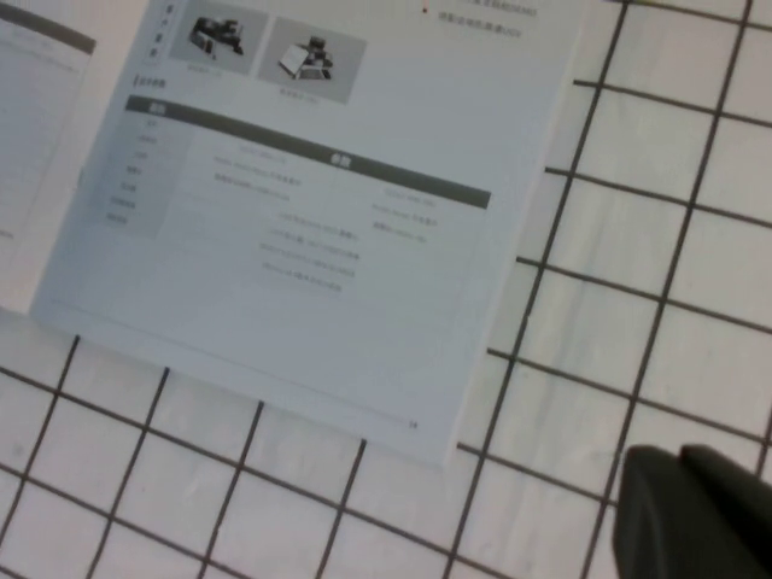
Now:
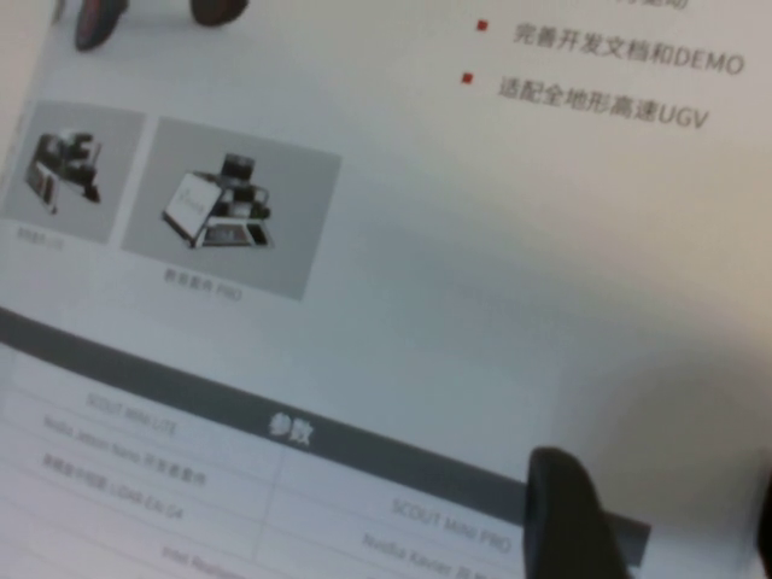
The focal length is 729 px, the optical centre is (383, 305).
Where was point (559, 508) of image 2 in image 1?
on the gripper
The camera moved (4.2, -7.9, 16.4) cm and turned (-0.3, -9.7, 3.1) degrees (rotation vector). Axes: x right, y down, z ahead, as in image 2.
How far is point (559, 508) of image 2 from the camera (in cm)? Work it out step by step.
In image 1: it moves with the camera, so can't triangulate
Estimated depth ≈ 9.2 cm
